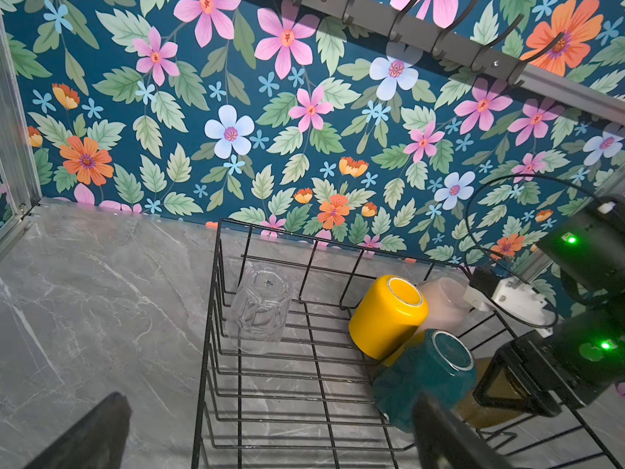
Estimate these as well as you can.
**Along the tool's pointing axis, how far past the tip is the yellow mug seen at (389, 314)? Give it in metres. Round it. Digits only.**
0.24

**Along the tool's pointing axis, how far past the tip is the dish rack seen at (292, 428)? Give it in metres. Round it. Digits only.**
0.16

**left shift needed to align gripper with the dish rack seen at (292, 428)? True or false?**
False

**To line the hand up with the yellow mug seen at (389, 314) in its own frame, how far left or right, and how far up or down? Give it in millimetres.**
163 to the right; 165 down

